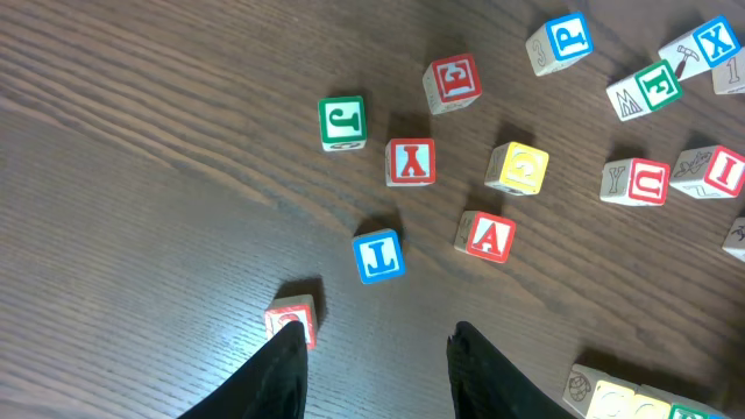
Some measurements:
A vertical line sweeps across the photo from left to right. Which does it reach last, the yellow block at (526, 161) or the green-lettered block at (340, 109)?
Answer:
The yellow block.
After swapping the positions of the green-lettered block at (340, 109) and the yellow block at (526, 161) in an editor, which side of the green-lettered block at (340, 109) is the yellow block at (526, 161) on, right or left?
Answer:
Left.
